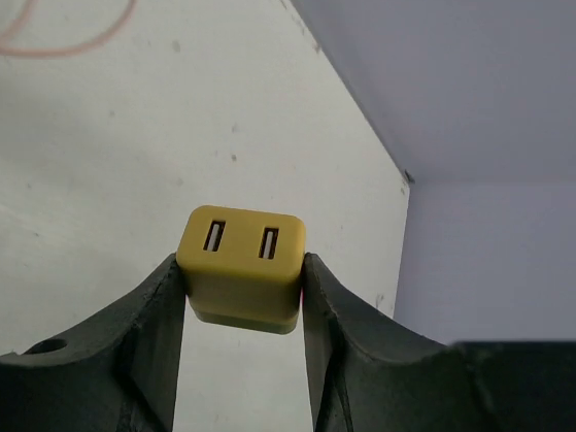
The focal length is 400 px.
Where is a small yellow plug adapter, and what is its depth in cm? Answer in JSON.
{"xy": [238, 256], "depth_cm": 12.4}
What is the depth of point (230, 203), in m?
0.365
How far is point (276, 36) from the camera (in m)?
0.426
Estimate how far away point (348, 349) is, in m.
0.072
